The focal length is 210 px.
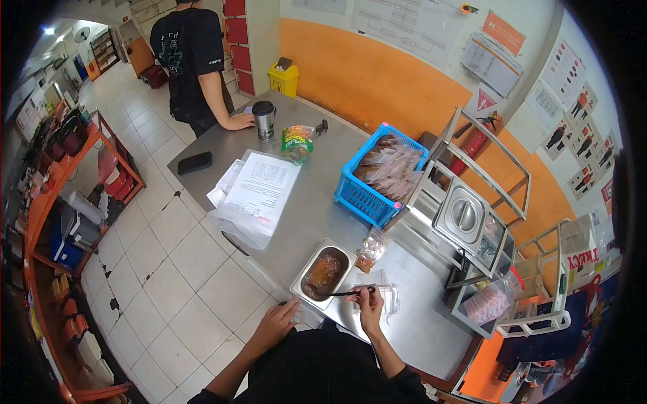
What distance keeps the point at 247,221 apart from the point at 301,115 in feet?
1.952

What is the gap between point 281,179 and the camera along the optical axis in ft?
2.478

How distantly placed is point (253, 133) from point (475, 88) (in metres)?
1.498

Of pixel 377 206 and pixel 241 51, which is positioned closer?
pixel 377 206

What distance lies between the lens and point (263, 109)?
719mm

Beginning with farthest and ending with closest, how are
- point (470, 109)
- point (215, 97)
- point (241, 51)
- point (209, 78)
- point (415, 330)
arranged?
1. point (241, 51)
2. point (470, 109)
3. point (215, 97)
4. point (209, 78)
5. point (415, 330)

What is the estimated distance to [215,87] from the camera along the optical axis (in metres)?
0.680

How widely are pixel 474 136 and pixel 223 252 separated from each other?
2.101m

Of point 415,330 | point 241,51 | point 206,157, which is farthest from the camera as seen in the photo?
point 241,51

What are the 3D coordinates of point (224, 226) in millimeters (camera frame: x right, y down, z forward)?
(-303, 89, 669)

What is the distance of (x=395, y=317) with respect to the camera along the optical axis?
54.5 cm

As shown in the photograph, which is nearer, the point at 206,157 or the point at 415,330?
the point at 415,330

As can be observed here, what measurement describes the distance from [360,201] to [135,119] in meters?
3.207

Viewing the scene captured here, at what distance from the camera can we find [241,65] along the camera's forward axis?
1908 millimetres

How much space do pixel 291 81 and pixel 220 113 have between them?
152.9cm

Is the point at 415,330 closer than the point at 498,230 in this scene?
Yes

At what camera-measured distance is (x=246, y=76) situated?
204.2cm

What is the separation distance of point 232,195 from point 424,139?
1.392 metres

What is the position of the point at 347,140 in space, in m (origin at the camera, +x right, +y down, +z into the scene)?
(0.161, -0.273, 0.898)

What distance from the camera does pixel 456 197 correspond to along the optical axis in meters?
0.468

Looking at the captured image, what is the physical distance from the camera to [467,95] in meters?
1.026

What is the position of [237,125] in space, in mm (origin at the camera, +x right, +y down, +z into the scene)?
(-332, -340, 844)

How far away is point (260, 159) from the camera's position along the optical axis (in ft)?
2.584
